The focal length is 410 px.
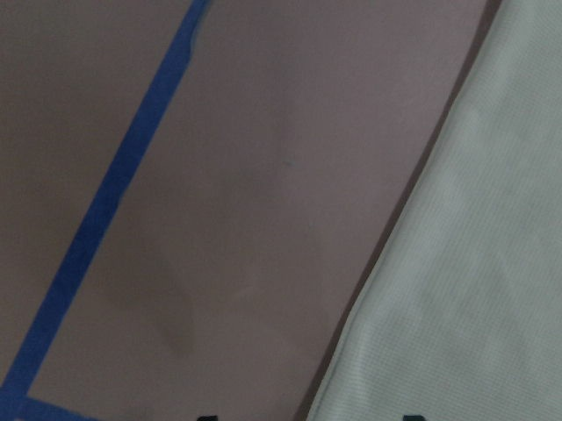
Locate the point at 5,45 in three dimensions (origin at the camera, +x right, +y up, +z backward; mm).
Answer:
(-106, 65, -156)

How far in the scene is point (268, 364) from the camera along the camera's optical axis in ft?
0.597

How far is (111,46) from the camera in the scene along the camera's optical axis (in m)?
0.163

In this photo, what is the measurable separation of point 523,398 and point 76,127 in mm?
245

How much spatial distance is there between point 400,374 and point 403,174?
9.5 cm

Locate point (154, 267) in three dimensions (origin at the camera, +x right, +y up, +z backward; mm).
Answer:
(-53, -23, -171)

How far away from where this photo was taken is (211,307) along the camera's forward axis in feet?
0.577

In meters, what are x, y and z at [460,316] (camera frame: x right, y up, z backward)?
(0.087, -0.050, -0.198)

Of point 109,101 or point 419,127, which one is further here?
point 419,127

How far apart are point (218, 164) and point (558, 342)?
192 mm

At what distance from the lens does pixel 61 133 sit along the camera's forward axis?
0.161 meters

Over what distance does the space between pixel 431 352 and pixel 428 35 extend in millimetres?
150

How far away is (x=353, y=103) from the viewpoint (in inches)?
7.26

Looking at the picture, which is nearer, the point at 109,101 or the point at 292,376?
the point at 109,101

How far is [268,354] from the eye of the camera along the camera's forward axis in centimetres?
18.2

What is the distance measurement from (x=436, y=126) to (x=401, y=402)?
13.2cm

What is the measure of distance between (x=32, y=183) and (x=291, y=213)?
0.105 metres

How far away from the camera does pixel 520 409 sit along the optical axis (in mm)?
206

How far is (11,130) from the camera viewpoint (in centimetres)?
15.8

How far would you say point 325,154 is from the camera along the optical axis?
0.183 m

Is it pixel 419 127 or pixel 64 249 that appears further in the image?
pixel 419 127
